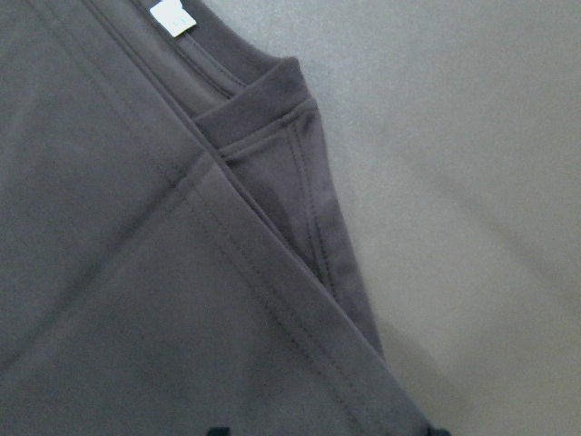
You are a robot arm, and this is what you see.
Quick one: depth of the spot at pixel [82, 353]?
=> It's roughly 0.170 meters from the lens.
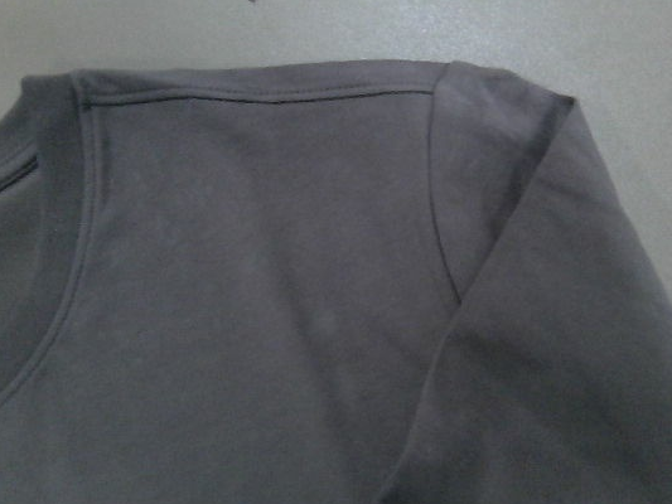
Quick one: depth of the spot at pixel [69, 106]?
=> It's roughly 0.223 meters from the lens.
